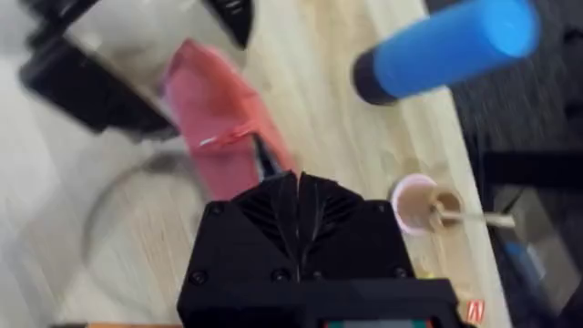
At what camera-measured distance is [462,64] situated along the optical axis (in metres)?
0.295

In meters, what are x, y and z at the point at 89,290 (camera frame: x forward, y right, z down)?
(0.343, -0.212, 0.135)

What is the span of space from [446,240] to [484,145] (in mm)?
1313

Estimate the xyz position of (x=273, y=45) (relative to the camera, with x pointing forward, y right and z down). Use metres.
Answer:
(0.404, -0.026, -0.138)

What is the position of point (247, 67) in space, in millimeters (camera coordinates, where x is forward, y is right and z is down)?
(394, -57, -108)

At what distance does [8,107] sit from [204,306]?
1.138 feet

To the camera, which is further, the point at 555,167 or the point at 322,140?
the point at 555,167

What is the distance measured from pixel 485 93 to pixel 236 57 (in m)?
1.559

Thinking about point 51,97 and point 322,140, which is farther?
point 322,140

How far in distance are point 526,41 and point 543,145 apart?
1.835 metres

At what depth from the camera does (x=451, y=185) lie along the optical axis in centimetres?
48.9

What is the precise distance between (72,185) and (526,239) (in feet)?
6.071

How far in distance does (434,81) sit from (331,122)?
5.36 inches

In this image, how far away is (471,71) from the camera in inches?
11.86

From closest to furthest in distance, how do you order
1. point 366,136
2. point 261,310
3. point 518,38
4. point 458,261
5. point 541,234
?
point 261,310 < point 518,38 < point 366,136 < point 458,261 < point 541,234

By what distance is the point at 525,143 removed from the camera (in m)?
1.690

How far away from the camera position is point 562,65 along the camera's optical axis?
1.760 metres

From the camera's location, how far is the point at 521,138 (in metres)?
1.678

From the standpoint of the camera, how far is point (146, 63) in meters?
0.359

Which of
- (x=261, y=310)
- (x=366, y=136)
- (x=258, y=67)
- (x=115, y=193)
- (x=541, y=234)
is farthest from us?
(x=541, y=234)

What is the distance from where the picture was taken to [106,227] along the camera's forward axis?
0.347 metres

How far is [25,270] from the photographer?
325mm
